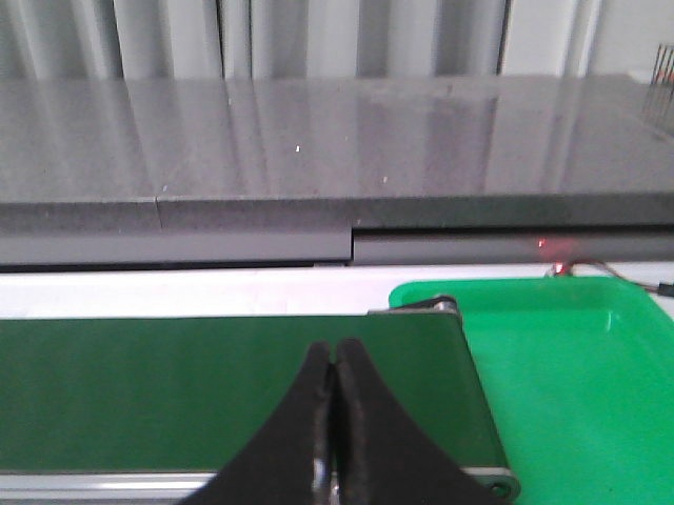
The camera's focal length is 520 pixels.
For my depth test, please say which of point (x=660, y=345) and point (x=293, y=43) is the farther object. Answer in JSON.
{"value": "point (x=293, y=43)"}
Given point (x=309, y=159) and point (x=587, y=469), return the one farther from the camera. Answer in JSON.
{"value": "point (x=309, y=159)"}
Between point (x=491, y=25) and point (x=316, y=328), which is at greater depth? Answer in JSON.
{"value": "point (x=491, y=25)"}
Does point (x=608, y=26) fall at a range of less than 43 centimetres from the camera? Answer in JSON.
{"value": false}
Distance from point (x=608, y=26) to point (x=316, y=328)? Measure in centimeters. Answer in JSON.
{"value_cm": 97.4}
